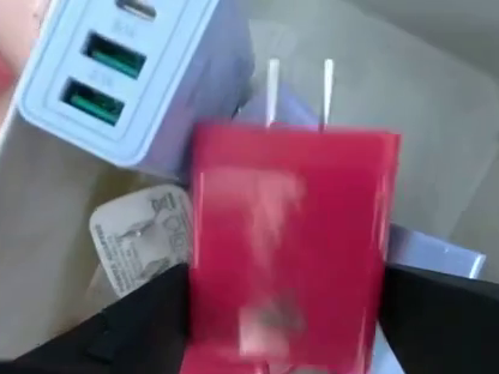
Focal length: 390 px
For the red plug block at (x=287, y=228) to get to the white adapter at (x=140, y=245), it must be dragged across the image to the left.
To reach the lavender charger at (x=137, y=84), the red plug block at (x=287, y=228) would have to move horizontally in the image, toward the left.
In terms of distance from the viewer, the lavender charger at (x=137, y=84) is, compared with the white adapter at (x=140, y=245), closer.
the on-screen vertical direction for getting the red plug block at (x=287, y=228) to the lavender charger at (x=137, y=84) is up
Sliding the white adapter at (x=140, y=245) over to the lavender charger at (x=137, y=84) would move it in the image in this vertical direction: up.
